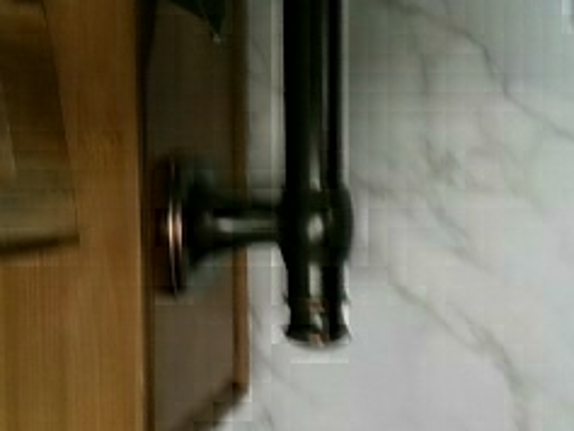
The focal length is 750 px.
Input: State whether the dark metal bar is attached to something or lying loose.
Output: It is attached to the brown wooden piece by a post with a round base.
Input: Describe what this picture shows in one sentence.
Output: A blurry close-up shows a dark metal bar handle with a round base mounted on a brown wooden surface, with a white, grey-veined marble-look surface behind it.
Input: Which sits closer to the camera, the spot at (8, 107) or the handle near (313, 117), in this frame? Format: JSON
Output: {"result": "spot at (8, 107)"}
